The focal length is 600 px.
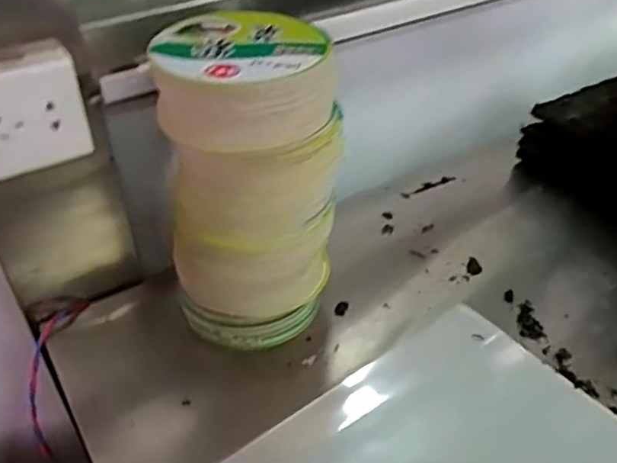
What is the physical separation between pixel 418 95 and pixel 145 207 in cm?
37.9

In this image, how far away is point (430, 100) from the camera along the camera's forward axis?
80.5 centimetres

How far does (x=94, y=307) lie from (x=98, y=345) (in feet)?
0.145

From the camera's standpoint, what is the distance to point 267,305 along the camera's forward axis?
540 millimetres

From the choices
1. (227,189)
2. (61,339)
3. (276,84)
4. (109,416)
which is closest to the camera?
(276,84)

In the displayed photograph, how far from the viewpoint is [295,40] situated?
0.476 meters

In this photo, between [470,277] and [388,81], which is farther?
[388,81]

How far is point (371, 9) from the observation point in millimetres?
661

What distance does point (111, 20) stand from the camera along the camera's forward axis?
0.508 m

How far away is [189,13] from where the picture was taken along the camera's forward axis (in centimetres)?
52.2

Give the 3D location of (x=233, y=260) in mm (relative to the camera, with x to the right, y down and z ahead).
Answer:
(-64, 25, 508)

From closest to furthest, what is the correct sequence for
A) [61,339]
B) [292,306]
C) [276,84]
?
[276,84] → [292,306] → [61,339]

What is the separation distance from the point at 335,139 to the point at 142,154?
254 millimetres

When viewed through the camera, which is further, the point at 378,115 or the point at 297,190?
the point at 378,115

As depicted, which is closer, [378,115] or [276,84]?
[276,84]

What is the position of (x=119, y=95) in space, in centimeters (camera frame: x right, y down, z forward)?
(-16.9, -12.1, 53.4)

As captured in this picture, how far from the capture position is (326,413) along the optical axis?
524 millimetres

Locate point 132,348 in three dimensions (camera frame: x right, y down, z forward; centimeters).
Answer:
(-19.5, 12.9, 65.9)

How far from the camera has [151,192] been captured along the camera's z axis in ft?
2.396

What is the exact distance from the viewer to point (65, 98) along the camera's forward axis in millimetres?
492

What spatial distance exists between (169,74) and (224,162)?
0.076m

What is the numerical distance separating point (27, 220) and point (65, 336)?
0.533 ft

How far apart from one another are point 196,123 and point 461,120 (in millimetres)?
544
